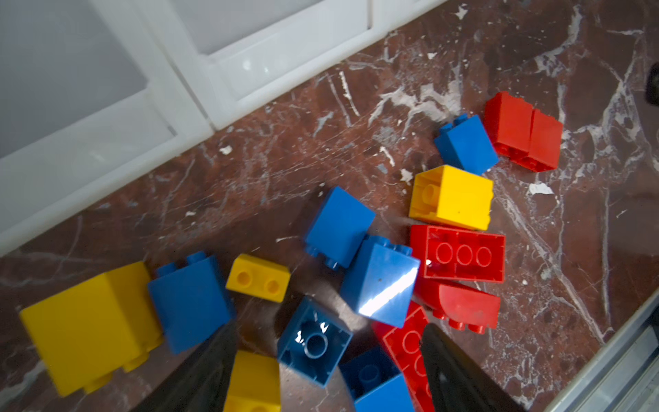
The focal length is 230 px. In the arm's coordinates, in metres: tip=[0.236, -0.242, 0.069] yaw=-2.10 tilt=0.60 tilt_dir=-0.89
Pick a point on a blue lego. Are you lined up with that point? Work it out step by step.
Blue lego: at (316, 336)
Going straight down, the gripper lands at: (310, 303)
Error right in the image ≈ 0.004 m
Error up in the image ≈ -0.020 m
Image right, in the arm's axes = (cos(yaw), sin(yaw)) = (cos(-2.10), sin(-2.10)) = (-0.505, -0.863)
Image up, in the arm's axes = (-sin(yaw), cos(yaw)) = (0.863, -0.505)
Move = error right · image right + error up · image up = 0.004 · (-0.505, -0.863) + (-0.020) · (0.863, -0.505) = (-0.019, 0.007) m
Target = tip + move = (0.236, -0.242) + (-0.019, 0.007) = (0.217, -0.235) m
Length of the move = √((-0.019)² + 0.007²) = 0.02025 m
Lined up (within 0.02 m)? 0.02025 ≥ 0.02, so no
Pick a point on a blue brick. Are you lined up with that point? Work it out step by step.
Blue brick: at (381, 275)
Going straight down, the gripper lands at: (310, 303)
Error right in the image ≈ 0.038 m
Error up in the image ≈ 0.016 m
Image right, in the arm's axes = (cos(yaw), sin(yaw)) = (cos(-2.10), sin(-2.10)) = (-0.505, -0.863)
Image up, in the arm's axes = (-sin(yaw), cos(yaw)) = (0.863, -0.505)
Move = error right · image right + error up · image up = 0.038 · (-0.505, -0.863) + 0.016 · (0.863, -0.505) = (-0.005, -0.041) m
Target = tip + move = (0.236, -0.242) + (-0.005, -0.041) = (0.231, -0.283) m
Length of the move = √((-0.005)² + (-0.041)²) = 0.041 m
Lined up (within 0.02 m)? 0.041 ≥ 0.02, so no
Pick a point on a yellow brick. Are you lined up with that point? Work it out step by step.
Yellow brick: at (94, 331)
Going straight down, the gripper lands at: (310, 303)
Error right in the image ≈ -0.101 m
Error up in the image ≈ -0.002 m
Image right, in the arm's axes = (cos(yaw), sin(yaw)) = (cos(-2.10), sin(-2.10)) = (-0.505, -0.863)
Image up, in the arm's axes = (-sin(yaw), cos(yaw)) = (0.863, -0.505)
Move = error right · image right + error up · image up = -0.101 · (-0.505, -0.863) + (-0.002) · (0.863, -0.505) = (0.049, 0.088) m
Target = tip + move = (0.236, -0.242) + (0.049, 0.088) = (0.285, -0.154) m
Length of the move = √(0.049² + 0.088²) = 0.101 m
Lined up (within 0.02 m)? 0.101 ≥ 0.02, so no
